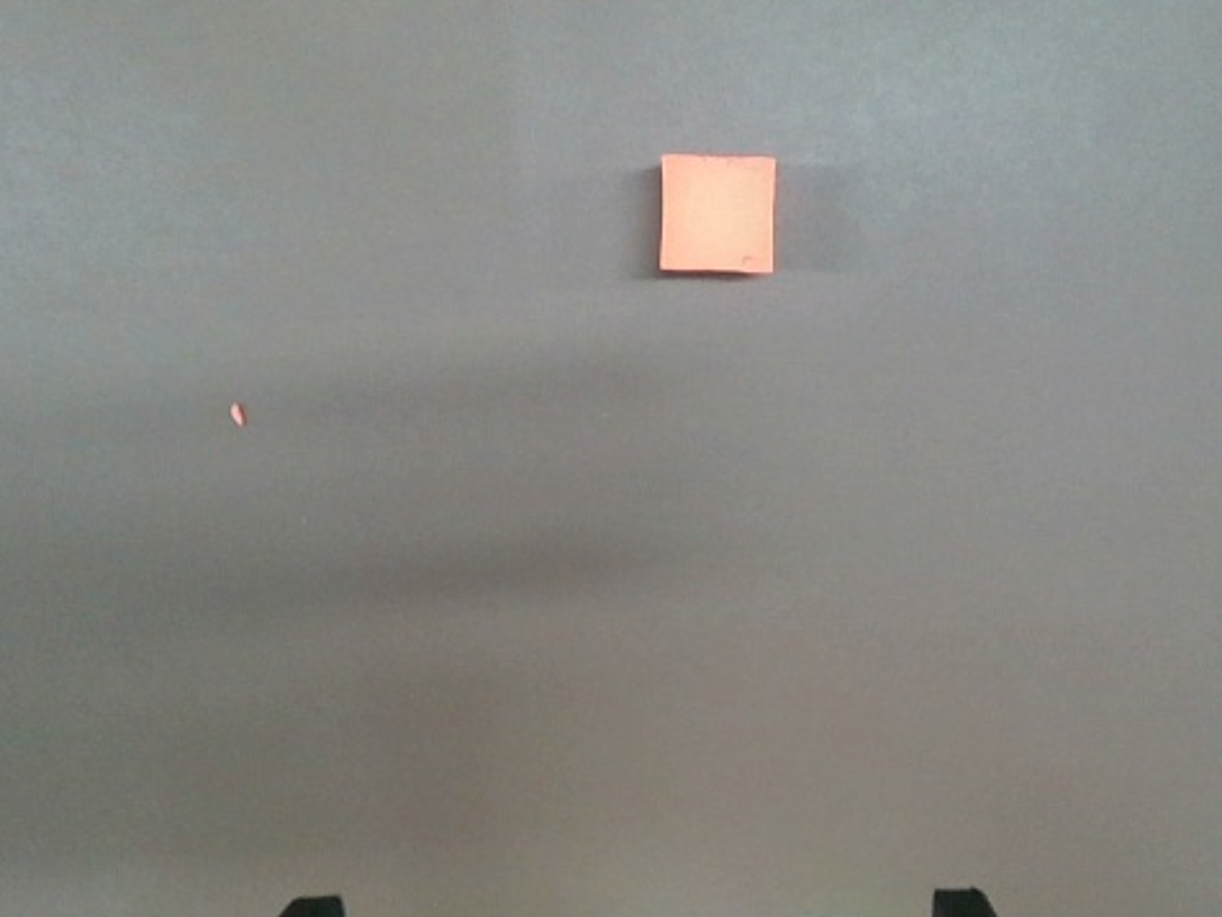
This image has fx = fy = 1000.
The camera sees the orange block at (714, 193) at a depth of 53.8 cm.
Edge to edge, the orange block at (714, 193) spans 5.9 cm.
